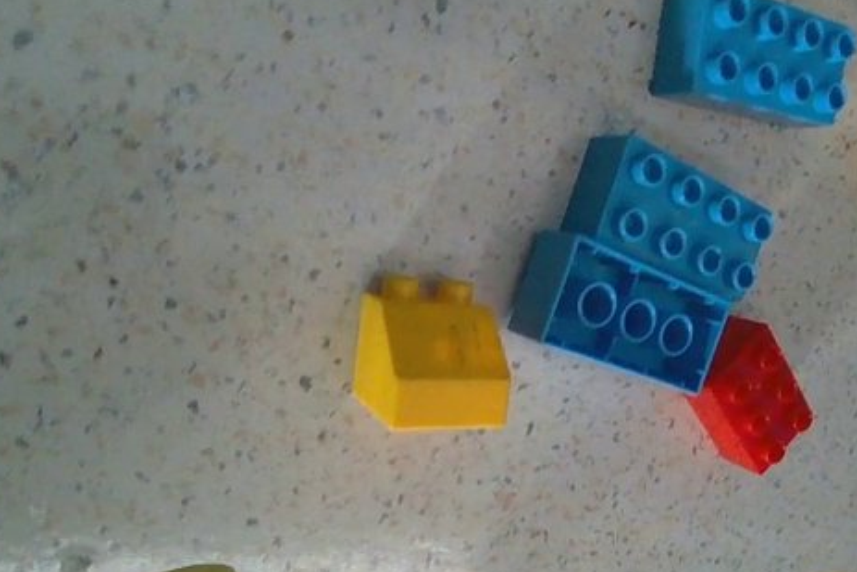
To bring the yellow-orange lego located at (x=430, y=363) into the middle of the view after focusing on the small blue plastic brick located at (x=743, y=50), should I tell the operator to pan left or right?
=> Left.
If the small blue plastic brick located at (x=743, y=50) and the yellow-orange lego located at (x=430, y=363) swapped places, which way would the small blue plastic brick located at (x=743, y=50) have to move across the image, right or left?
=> Left.
